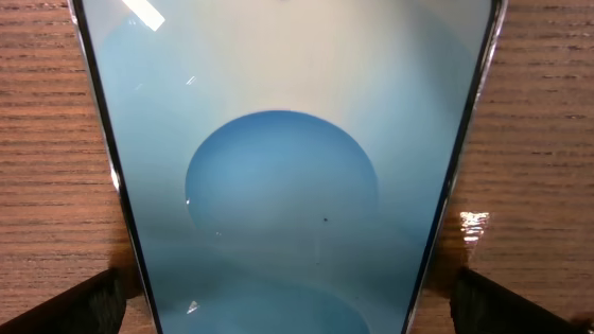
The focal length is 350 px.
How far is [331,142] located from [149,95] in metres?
0.036

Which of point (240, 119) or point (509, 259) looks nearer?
point (240, 119)

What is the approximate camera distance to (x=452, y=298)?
97 mm

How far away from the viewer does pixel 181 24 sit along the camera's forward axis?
0.058 metres

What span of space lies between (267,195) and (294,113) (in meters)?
0.020

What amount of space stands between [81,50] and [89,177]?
30mm

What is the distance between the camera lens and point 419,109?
67mm

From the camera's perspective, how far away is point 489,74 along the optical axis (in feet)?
0.228

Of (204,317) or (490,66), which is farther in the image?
(204,317)

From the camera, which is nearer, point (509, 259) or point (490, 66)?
point (490, 66)

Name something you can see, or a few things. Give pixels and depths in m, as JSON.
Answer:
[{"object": "teal screen", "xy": [282, 186], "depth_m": 0.074}]

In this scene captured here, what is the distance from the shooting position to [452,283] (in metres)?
0.098

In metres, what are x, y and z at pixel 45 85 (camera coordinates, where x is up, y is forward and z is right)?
(0.017, 0.070, -0.052)

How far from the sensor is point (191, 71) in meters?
0.062

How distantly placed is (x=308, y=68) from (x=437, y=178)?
37 mm

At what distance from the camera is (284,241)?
8.1cm

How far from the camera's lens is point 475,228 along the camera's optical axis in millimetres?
88

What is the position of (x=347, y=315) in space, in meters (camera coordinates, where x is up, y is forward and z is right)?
(-0.041, 0.095, 0.014)
